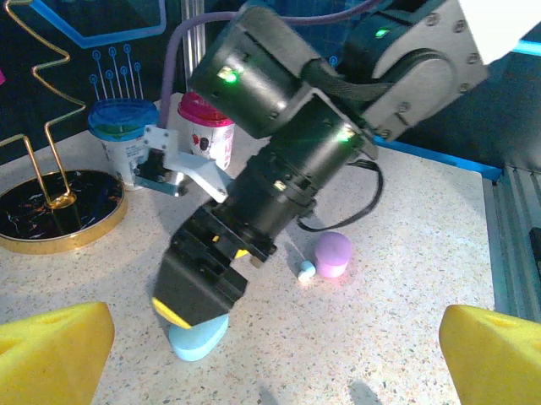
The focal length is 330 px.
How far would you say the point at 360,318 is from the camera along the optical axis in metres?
0.337

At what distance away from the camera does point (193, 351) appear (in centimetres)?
27.5

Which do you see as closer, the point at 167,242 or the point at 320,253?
the point at 320,253

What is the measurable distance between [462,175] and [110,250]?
587mm

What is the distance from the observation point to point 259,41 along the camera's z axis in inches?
7.40

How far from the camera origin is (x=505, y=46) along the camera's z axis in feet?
0.630

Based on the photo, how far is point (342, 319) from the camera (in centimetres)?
33.6

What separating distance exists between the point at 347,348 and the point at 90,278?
0.908 feet

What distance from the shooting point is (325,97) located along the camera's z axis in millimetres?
217

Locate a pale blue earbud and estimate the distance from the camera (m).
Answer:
[306,270], 0.367 m

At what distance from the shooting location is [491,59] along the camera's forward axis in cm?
19.5

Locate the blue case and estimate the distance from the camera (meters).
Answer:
[196,338], 0.280 meters

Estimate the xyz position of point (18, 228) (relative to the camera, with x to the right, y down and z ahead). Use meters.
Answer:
(-0.289, 0.030, 0.373)

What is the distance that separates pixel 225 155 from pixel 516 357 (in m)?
0.483

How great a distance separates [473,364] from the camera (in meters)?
0.079

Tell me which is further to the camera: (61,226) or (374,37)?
(61,226)

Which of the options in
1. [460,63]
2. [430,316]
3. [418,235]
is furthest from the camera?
[418,235]

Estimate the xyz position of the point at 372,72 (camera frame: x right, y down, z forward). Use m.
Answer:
(0.060, -0.077, 0.193)

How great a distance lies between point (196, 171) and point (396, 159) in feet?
1.605
